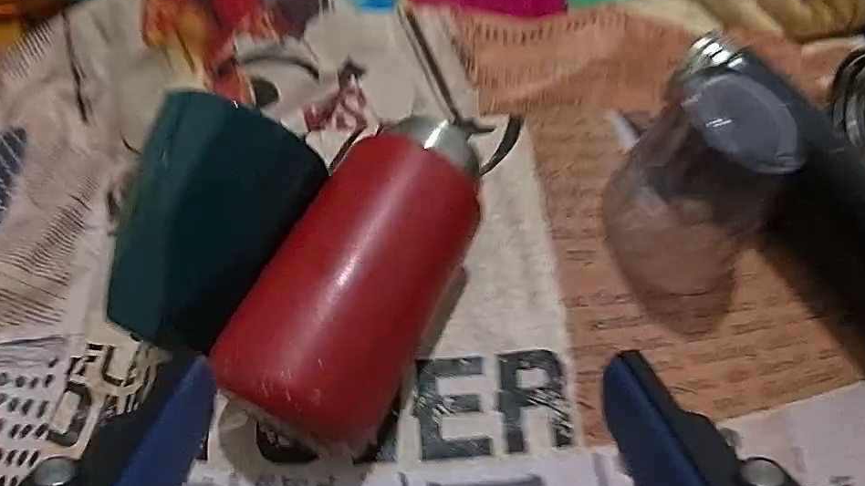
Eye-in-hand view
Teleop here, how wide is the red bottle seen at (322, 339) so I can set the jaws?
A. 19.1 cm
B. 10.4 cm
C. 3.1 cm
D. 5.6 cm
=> D. 5.6 cm
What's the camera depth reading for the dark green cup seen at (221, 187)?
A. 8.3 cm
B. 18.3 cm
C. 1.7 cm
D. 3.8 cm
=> B. 18.3 cm
